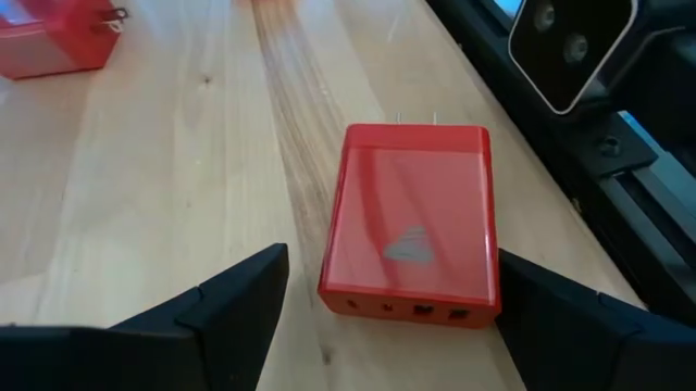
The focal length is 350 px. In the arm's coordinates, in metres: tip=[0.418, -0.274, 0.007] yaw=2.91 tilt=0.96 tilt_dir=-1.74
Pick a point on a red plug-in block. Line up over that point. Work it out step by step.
Red plug-in block: pixel (411, 222)
Going straight down, the gripper lands at: (383, 260)
Gap right in the picture ≈ 0.009 m
Gap up in the picture ≈ 0.002 m
Picture right, in the arm's axes = (cos(yaw), sin(yaw)) = (cos(2.91), sin(2.91)) = (-0.973, 0.230)
Picture up, in the arm's axes = (-sin(yaw), cos(yaw)) = (-0.230, -0.973)
Move = gap right * picture right + gap up * picture up = 0.009 * (-0.973, 0.230) + 0.002 * (-0.230, -0.973) = (-0.009, 0.000) m
Target = tip + move = (0.418, -0.274) + (-0.009, 0.000) = (0.409, -0.274) m
Distance to move = sqrt((-0.009)^2 + 0.000^2) = 0.009 m
Already lined up (within 0.02 m)? 0.009 < 0.02, so yes
